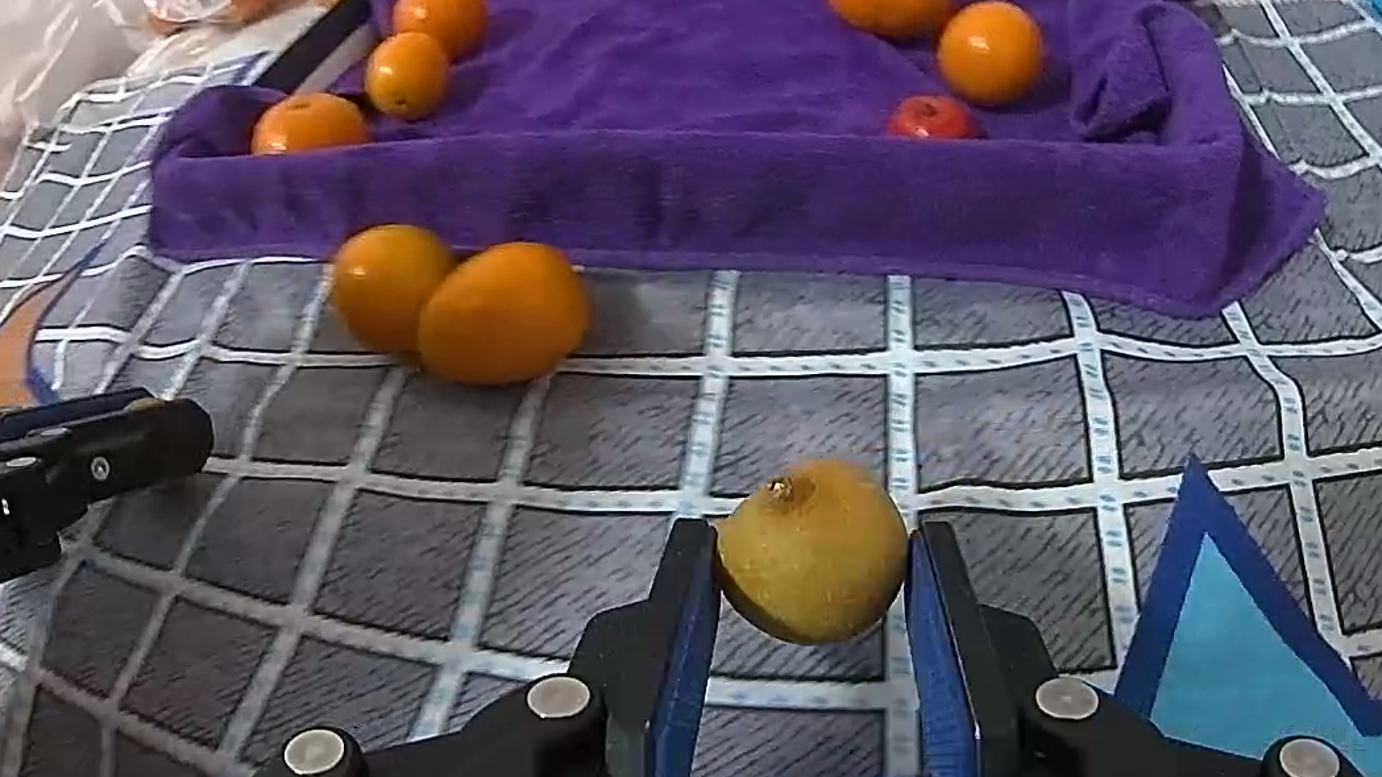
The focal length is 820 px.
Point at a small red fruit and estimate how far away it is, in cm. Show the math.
Location: (925, 117)
Edges: (889, 117), (974, 117)
Apparent size = 974 - 889 = 85 px
True size ~ 2.2 cm
Depth = focal length * true size / apparent size = 820 * 2.2 / 85 = 21.2 cm
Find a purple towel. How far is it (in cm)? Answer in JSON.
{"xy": [662, 99], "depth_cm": 25.3}
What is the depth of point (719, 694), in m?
0.133
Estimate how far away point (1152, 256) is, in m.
0.177
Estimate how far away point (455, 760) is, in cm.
6.3
